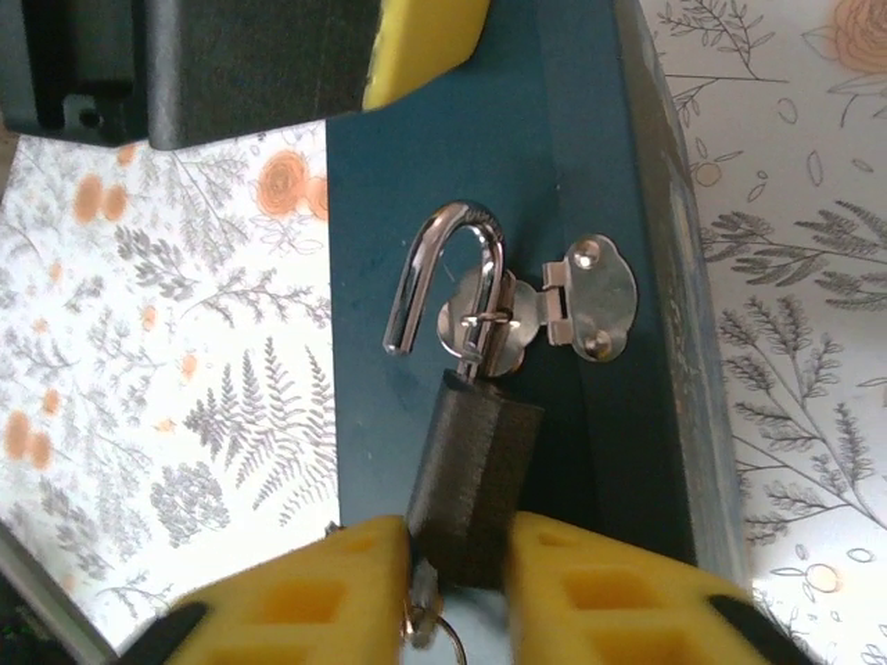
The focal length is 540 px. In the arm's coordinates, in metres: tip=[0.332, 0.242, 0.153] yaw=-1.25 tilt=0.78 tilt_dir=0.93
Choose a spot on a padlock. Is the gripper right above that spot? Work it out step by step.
Padlock: at (471, 464)
Going straight down, the gripper lands at: (454, 538)
Gap right in the picture ~ 0.008 m
Gap up in the picture ~ 0.013 m
Picture right, in the arm's axes = (cos(yaw), sin(yaw)) = (cos(-1.25), sin(-1.25)) = (0.315, -0.949)
Picture up, in the arm's axes = (-sin(yaw), cos(yaw)) = (0.949, 0.315)
Move = gap right * picture right + gap up * picture up = 0.008 * (0.315, -0.949) + 0.013 * (0.949, 0.315) = (0.015, -0.003) m
New position = tip + move = (0.332, 0.242) + (0.015, -0.003) = (0.347, 0.239) m
Distance to move = sqrt(0.015**2 + (-0.003)**2) = 0.015 m
Lined up (within 0.02 m)? 0.015 < 0.02, so yes
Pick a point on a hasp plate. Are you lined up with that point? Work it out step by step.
Hasp plate: at (596, 297)
Going straight down, the gripper lands at: (454, 538)
Gap right in the picture ~ 0.024 m
Gap up in the picture ~ 0.041 m
Picture right, in the arm's axes = (cos(yaw), sin(yaw)) = (cos(-1.25), sin(-1.25)) = (0.315, -0.949)
Picture up, in the arm's axes = (-sin(yaw), cos(yaw)) = (0.949, 0.315)
Move = gap right * picture right + gap up * picture up = 0.024 * (0.315, -0.949) + 0.041 * (0.949, 0.315) = (0.046, -0.010) m
New position = tip + move = (0.332, 0.242) + (0.046, -0.010) = (0.378, 0.232) m
Distance to move = sqrt(0.046**2 + (-0.010)**2) = 0.047 m
Lined up (within 0.02 m)? 0.047 >= 0.02, so no
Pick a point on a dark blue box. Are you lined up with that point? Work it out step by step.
Dark blue box: at (404, 166)
Going straight down, the gripper lands at: (454, 538)
Gap right in the picture ~ -0.017 m
Gap up in the picture ~ 0.077 m
Picture right, in the arm's axes = (cos(yaw), sin(yaw)) = (cos(-1.25), sin(-1.25)) = (0.315, -0.949)
Picture up, in the arm's axes = (-sin(yaw), cos(yaw)) = (0.949, 0.315)
Move = gap right * picture right + gap up * picture up = -0.017 * (0.315, -0.949) + 0.077 * (0.949, 0.315) = (0.068, 0.040) m
New position = tip + move = (0.332, 0.242) + (0.068, 0.040) = (0.400, 0.282) m
Distance to move = sqrt(0.068**2 + 0.040**2) = 0.079 m
Lined up (within 0.02 m)? 0.079 >= 0.02, so no
